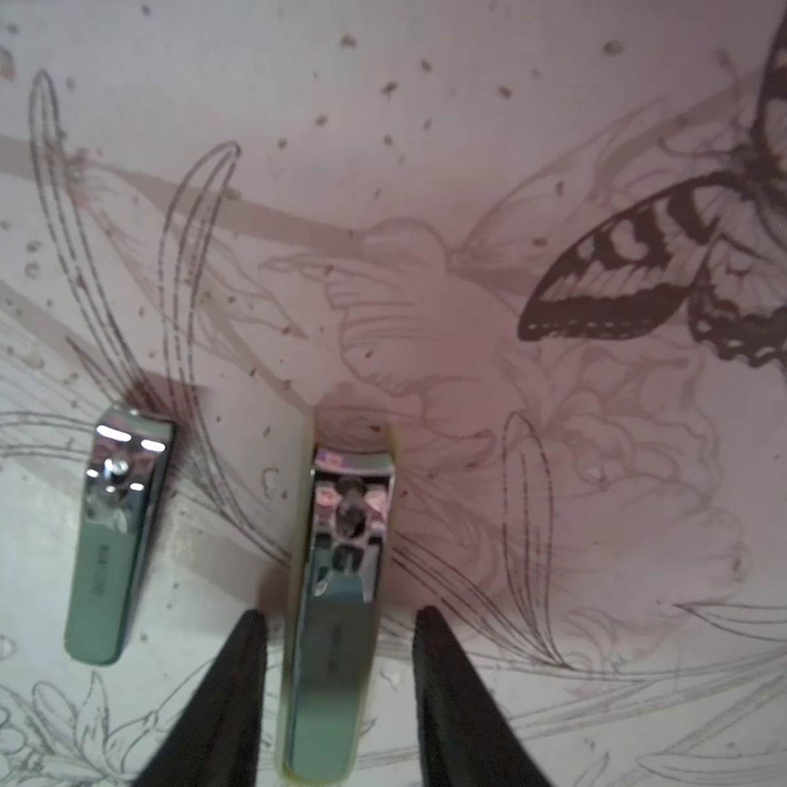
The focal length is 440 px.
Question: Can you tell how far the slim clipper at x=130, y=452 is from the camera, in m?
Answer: 0.078 metres

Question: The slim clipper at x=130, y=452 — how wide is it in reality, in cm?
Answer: 1.1 centimetres

